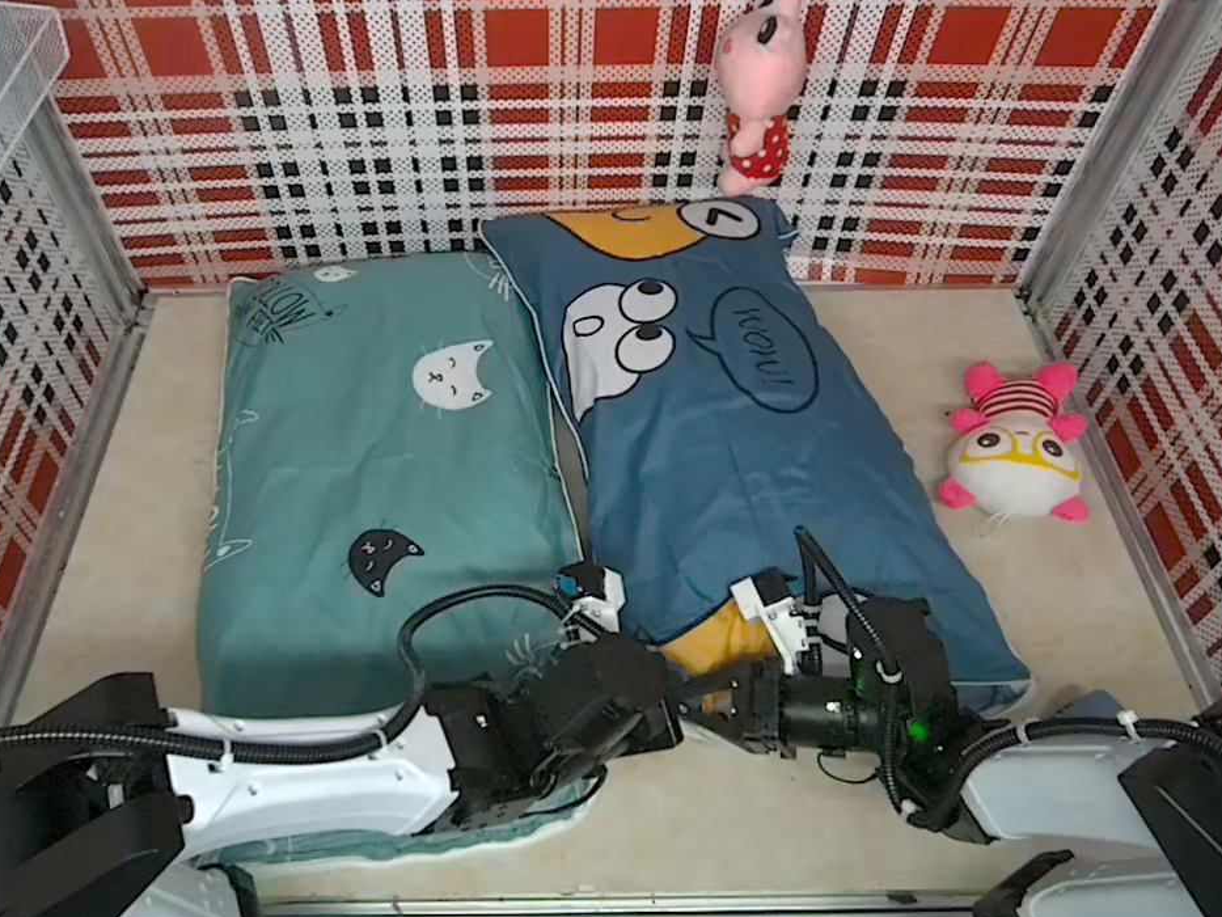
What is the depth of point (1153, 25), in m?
0.992
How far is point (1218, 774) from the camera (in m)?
0.497
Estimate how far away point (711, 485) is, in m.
0.887
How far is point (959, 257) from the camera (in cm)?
124.8
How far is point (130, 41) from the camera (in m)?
1.006
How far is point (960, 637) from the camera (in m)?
0.877
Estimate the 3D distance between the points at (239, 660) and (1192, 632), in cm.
94.7
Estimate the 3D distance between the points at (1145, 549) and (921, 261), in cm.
42.8
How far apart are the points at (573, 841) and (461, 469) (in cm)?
35.3
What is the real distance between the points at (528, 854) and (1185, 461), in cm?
77.7
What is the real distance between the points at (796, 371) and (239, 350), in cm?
62.0
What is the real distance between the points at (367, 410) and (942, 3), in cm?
72.9
